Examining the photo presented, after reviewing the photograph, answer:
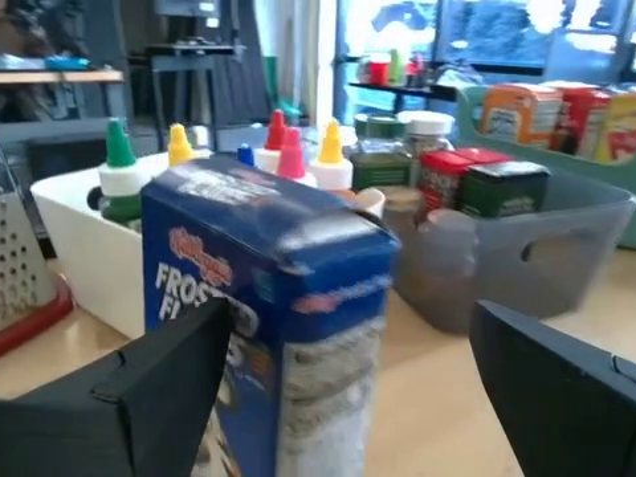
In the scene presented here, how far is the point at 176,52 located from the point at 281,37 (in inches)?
75.04

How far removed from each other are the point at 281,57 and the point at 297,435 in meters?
5.15

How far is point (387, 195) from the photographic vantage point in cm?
32.8

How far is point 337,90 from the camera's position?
15.249ft

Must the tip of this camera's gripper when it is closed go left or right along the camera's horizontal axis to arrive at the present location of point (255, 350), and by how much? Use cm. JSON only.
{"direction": "left", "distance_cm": 2.3}

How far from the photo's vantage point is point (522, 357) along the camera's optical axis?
83mm

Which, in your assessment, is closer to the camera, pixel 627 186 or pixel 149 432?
pixel 149 432

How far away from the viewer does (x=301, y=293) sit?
90 mm

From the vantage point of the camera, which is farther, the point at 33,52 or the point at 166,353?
the point at 33,52

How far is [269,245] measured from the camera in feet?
0.31

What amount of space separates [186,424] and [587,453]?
68 millimetres

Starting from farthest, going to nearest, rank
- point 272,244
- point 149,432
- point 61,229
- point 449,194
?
point 449,194 > point 61,229 > point 272,244 > point 149,432

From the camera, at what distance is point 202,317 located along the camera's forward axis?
9.1cm

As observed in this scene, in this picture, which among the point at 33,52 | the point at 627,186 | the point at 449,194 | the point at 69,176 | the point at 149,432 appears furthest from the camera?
the point at 33,52

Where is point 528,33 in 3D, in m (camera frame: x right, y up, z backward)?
(1.582, 1.543, -3.254)

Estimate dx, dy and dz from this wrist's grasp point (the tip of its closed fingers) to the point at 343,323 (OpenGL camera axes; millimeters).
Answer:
(-2, 0, 11)

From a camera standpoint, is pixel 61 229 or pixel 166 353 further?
pixel 61 229

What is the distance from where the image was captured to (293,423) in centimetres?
10.2

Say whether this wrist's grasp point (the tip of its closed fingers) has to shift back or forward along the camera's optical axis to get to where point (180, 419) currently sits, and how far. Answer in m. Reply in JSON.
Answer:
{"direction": "back", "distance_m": 0.032}

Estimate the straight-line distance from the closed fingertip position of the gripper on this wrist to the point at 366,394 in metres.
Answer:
0.02

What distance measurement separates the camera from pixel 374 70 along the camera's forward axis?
2643mm

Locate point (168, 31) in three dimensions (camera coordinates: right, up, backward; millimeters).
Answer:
(-1078, 1499, -3072)

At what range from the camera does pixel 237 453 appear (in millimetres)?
116

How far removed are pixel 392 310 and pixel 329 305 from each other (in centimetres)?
21.1

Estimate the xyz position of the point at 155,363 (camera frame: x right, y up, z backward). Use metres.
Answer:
(-0.027, -0.020, -0.069)

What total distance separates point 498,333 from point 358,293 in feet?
0.10

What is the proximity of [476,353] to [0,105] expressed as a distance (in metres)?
3.50
